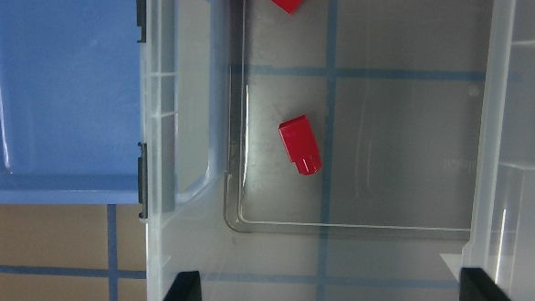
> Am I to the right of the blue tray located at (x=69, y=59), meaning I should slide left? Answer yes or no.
yes
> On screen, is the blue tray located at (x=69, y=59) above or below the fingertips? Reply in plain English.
The blue tray located at (x=69, y=59) appears above the fingertips in the camera image.
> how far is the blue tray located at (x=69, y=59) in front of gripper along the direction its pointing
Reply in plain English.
Depth-wise, along the approach, the blue tray located at (x=69, y=59) lies in front of the fingers by 29.3 centimetres.
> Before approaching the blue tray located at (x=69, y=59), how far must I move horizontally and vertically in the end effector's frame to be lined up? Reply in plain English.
Aligning the claw with the blue tray located at (x=69, y=59) in the tool frame takes 25.0 centimetres to the left and 9.4 centimetres up.
